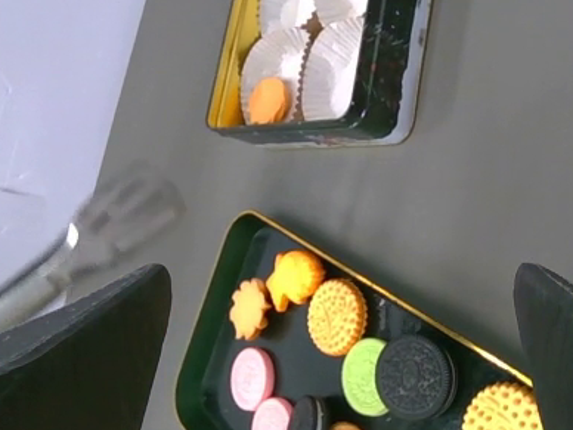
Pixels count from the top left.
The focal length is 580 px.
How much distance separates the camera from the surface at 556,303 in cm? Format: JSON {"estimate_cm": 11.5}
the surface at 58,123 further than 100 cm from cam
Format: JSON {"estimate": false}
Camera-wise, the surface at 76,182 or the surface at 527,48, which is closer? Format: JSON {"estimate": "surface at 527,48"}
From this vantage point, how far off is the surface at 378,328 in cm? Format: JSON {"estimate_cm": 35.6}
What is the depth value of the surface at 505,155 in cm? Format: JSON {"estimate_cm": 31.0}
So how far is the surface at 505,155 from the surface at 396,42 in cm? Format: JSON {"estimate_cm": 10.2}
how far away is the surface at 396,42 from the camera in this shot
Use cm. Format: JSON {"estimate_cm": 35.3}
